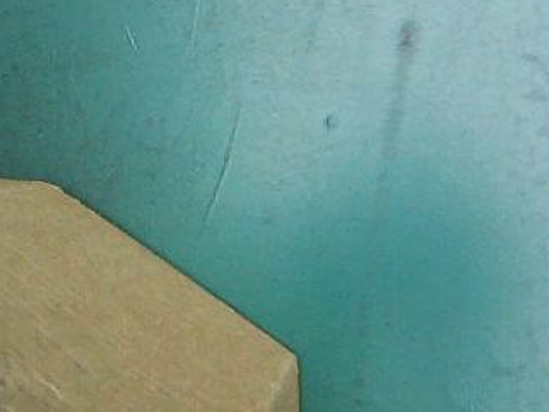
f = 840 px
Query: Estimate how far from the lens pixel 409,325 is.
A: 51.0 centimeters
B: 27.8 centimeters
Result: B
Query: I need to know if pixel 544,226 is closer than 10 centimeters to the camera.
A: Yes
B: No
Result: B
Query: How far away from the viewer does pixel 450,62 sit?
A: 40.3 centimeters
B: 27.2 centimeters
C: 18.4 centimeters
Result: B
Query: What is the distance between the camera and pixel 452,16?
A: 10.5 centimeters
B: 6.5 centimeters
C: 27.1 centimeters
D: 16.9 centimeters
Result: C
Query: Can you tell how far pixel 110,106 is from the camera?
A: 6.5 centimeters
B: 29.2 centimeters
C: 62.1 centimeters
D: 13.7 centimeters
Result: B
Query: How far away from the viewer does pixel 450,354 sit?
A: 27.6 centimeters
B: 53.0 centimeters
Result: A
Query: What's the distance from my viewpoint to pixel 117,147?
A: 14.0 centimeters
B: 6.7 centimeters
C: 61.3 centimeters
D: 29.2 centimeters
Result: D
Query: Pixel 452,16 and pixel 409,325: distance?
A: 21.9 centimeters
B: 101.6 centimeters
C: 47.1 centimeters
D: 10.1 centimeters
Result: D
